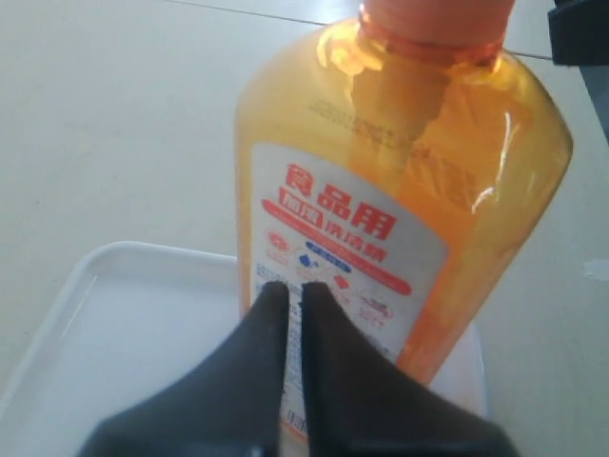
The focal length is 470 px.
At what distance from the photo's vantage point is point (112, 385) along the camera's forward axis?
0.881ft

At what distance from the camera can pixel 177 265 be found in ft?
1.052

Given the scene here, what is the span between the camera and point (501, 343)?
0.298 m

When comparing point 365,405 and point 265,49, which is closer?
point 365,405

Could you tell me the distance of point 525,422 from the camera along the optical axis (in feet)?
0.877

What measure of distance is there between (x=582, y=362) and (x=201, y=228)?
0.265m

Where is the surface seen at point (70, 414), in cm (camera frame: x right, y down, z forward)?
(-12.6, 11.3, 25.8)

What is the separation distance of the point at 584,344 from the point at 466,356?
7.9cm

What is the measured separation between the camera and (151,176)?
374mm

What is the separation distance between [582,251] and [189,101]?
351 mm

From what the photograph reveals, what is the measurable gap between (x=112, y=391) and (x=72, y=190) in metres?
0.161

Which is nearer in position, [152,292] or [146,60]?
[152,292]

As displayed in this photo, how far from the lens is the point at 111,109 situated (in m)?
0.422

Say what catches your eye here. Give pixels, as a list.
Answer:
- orange soap bottle (400, 190)

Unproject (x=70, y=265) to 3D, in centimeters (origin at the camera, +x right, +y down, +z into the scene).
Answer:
(-15.5, 3.9, 31.5)

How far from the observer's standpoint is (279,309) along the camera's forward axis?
108 mm

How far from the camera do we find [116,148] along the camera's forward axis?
390mm
